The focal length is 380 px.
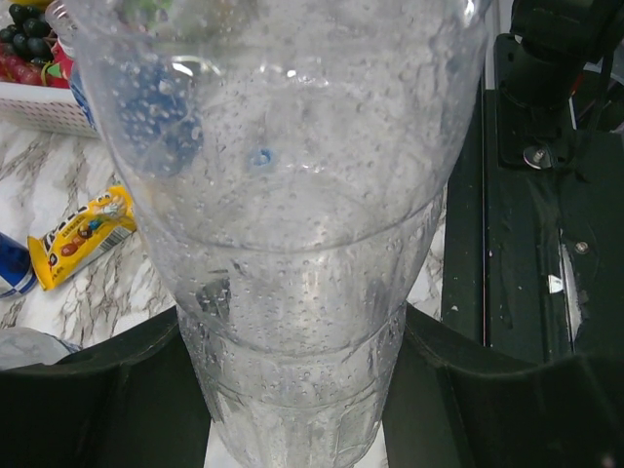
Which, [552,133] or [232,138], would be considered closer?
[232,138]

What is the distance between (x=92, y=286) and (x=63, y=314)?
33mm

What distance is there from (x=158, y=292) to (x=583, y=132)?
0.443 metres

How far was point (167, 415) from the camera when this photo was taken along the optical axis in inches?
3.33

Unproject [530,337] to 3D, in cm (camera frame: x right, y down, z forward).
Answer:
(17.1, 7.8, 29.9)

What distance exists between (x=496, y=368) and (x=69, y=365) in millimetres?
77

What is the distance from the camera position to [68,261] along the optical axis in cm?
34.8

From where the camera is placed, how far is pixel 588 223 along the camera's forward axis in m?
0.335

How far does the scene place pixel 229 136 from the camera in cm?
4.5

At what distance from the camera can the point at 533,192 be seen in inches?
14.13

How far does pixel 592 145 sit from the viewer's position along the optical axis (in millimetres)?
373

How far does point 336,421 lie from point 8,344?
0.592 feet

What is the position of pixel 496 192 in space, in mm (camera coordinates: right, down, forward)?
(175, -44, 366)

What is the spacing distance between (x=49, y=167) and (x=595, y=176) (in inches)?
22.64

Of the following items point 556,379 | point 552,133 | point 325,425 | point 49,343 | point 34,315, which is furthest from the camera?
point 552,133

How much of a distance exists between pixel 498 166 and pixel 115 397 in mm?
396

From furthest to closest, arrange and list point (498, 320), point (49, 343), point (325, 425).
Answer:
point (498, 320)
point (49, 343)
point (325, 425)

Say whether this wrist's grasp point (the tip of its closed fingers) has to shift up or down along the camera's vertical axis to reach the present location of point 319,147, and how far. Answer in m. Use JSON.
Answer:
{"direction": "up", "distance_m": 0.030}

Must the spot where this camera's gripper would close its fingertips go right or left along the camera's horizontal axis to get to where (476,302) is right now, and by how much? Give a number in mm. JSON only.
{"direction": "right", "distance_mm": 143}

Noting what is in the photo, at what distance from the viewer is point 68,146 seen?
0.445 meters

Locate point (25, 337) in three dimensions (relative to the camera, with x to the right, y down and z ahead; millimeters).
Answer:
(-138, 48, 181)

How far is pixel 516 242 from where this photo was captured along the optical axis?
1.111 ft

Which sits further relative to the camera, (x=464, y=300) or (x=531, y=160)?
(x=531, y=160)

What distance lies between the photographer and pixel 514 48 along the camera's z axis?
44.1 centimetres

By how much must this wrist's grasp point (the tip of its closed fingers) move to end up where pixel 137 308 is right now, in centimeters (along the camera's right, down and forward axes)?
(-15.2, 4.4, 19.2)

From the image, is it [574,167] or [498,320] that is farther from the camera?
[574,167]

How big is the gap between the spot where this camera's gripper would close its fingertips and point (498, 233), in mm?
263
